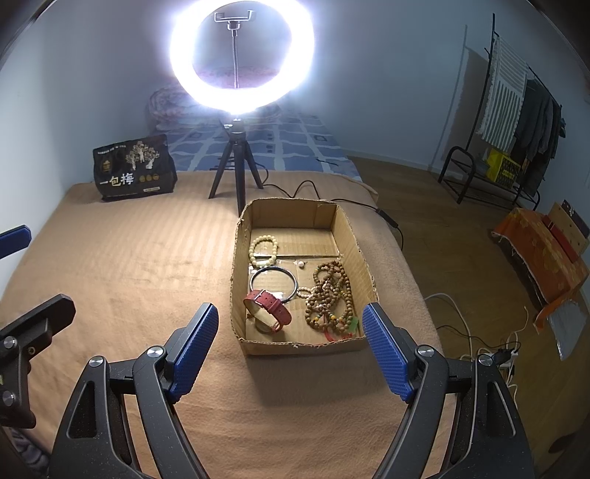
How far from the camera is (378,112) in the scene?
4.664 feet

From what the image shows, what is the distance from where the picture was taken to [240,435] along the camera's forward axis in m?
0.181

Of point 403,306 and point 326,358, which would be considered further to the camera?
point 403,306

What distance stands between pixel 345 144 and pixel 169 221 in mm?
1560

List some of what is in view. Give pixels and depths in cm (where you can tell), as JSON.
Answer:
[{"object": "black printed bag", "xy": [135, 172], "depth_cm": 45.3}, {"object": "dark bangle", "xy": [273, 282]}, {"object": "red-strap watch", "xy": [268, 309], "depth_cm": 24.1}, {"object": "shallow cardboard box", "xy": [365, 273], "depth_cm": 29.9}, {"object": "cream bead bracelet", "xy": [263, 250]}, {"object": "tripod", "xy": [239, 175], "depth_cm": 42.7}]

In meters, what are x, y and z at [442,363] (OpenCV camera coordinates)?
(0.056, 0.044, 0.061)

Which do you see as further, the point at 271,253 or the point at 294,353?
the point at 271,253

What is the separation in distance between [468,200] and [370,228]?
5.400 feet

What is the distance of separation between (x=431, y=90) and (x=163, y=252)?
203.1 centimetres

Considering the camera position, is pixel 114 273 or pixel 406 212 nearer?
pixel 114 273

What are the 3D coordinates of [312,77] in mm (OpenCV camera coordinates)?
(149, -1155, 1252)

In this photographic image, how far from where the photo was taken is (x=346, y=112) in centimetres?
143.6

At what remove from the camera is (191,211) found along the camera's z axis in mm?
459

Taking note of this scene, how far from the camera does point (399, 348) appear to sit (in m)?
0.075

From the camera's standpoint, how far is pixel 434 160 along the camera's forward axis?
65.57 inches

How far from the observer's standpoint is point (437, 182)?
1.566 m

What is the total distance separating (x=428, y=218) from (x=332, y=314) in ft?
3.872

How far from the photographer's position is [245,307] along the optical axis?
298 millimetres
